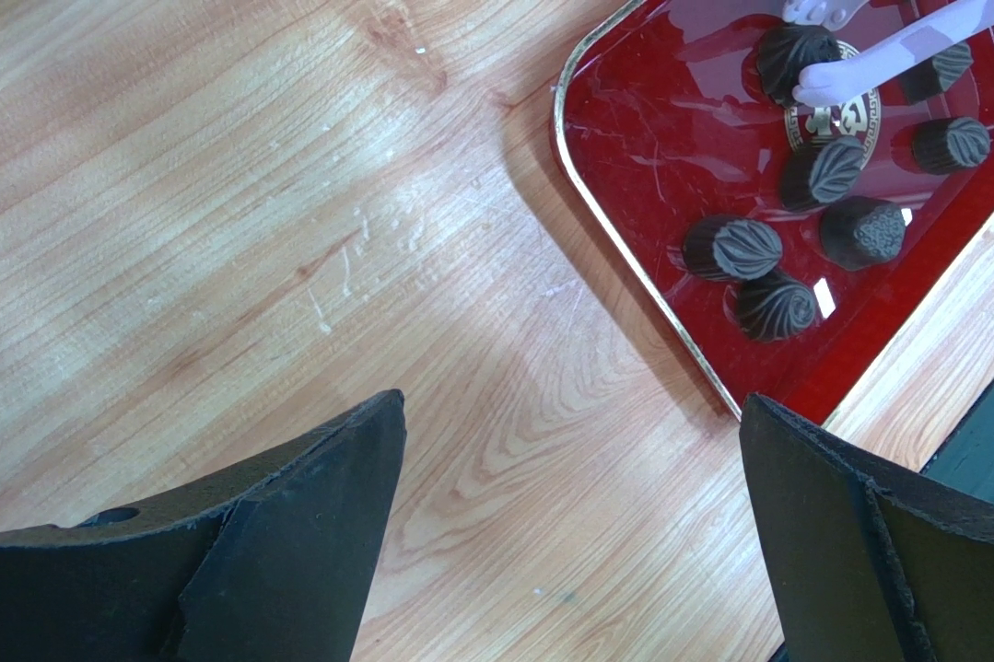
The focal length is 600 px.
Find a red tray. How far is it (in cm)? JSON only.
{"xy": [674, 136], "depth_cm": 20.7}
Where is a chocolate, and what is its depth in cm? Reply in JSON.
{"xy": [863, 228], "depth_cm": 23.4}
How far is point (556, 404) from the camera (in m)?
0.202
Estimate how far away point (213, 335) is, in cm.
15.4
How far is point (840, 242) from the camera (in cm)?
24.1
